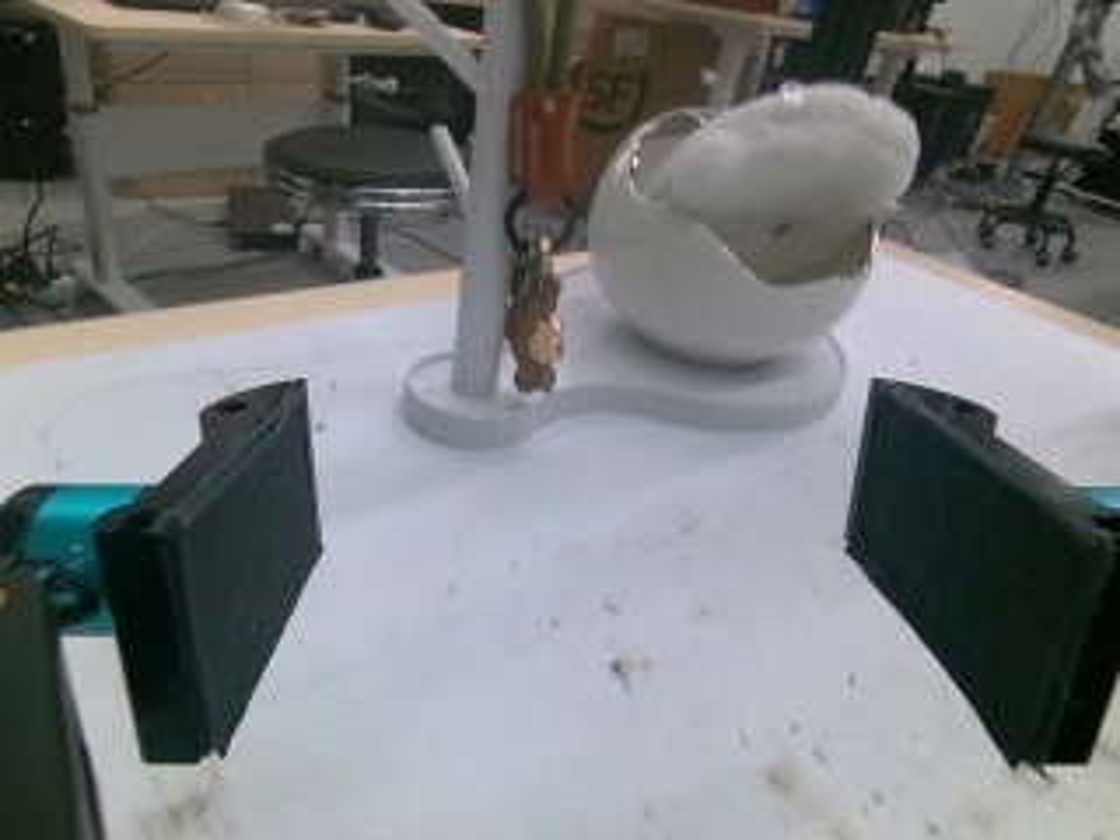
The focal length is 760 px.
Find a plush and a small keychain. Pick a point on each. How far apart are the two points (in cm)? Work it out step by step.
Plush: pixel (789, 173), depth ≈ 30.3 cm
Small keychain: pixel (537, 330), depth ≈ 30.1 cm
Difference across the image ≈ 11.9 cm
Depth difference = 30.3 − 30.1 = 0.2 cm
Distance = √(difference across the image² + depth difference²) = √(11.9² + 0.2²) = 11.9 cm
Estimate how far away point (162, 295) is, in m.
1.743
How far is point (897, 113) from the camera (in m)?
0.312
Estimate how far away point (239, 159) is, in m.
1.765
